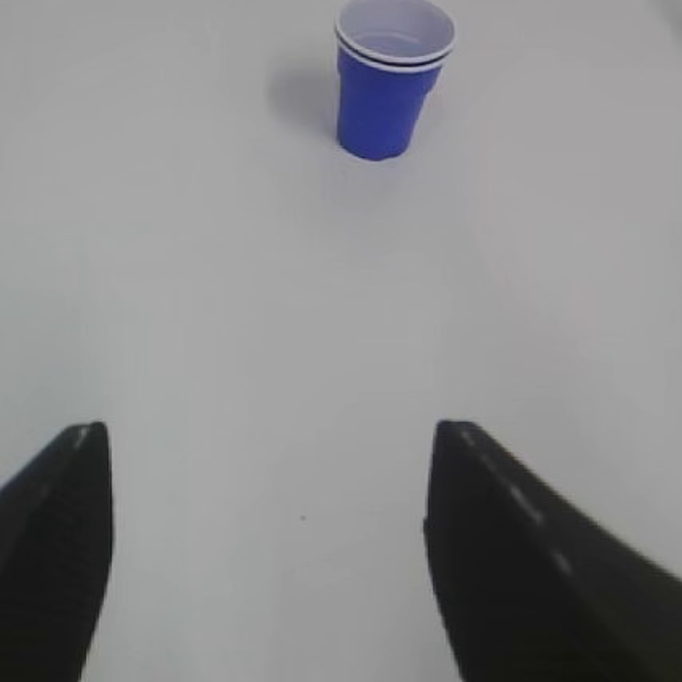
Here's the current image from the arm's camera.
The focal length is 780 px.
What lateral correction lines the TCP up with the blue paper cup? 9 centimetres right
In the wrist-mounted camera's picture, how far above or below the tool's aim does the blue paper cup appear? 3 centimetres up
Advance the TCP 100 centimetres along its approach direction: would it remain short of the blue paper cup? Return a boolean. false
